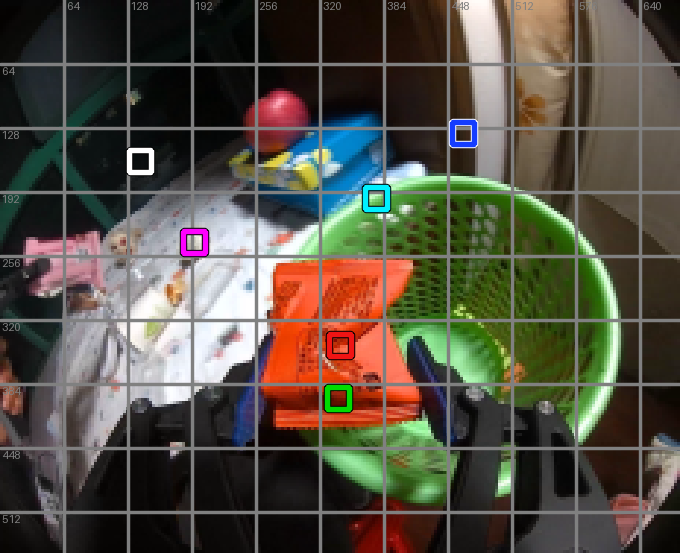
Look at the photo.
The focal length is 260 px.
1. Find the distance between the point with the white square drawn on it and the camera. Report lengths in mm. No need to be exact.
596 millimetres.
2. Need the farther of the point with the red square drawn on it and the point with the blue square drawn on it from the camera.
The point with the blue square drawn on it.
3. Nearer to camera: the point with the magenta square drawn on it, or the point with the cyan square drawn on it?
The point with the cyan square drawn on it.
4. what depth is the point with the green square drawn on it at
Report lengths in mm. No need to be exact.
86 millimetres.
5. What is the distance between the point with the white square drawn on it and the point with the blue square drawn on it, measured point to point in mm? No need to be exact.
879 millimetres.
